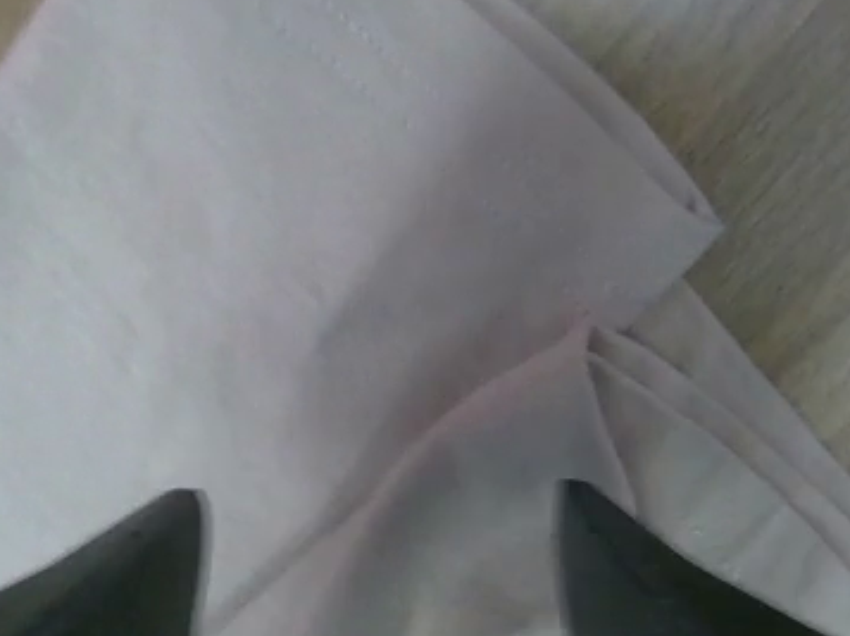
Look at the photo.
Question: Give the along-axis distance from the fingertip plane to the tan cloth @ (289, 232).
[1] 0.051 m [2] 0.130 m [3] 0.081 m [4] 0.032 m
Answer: 1

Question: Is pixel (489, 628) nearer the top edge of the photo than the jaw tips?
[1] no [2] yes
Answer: 1

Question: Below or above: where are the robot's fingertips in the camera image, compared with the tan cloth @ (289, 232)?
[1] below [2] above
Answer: 1

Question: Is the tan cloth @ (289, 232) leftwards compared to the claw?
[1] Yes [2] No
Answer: 1

